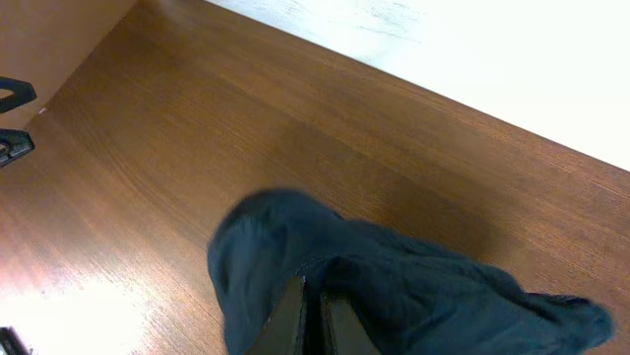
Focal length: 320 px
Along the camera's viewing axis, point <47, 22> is 69.5 cm out.
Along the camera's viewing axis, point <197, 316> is 48.2 cm out.
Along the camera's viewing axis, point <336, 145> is 52.9 cm out.
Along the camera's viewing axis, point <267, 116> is 58.5 cm out.
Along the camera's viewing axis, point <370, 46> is 52.3 cm out.
